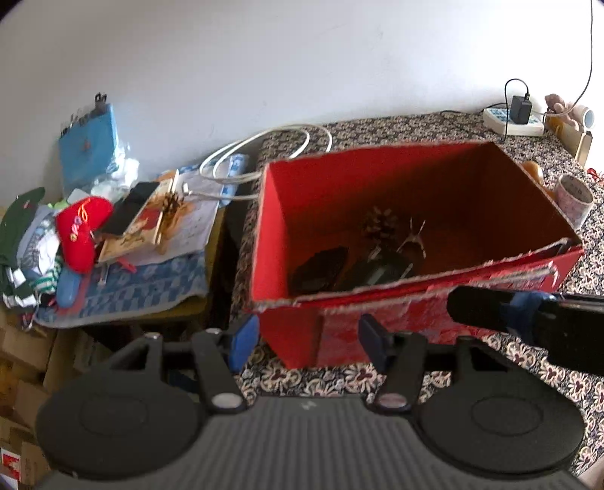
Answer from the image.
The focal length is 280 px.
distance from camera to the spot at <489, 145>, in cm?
27.8

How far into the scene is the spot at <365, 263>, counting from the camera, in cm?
31.6

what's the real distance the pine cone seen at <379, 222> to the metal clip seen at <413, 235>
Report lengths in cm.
5.2

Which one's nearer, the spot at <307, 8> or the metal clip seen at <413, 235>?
metal clip seen at <413, 235>

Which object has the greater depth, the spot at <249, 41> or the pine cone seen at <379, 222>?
spot at <249, 41>

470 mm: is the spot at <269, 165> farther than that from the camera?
Nope.

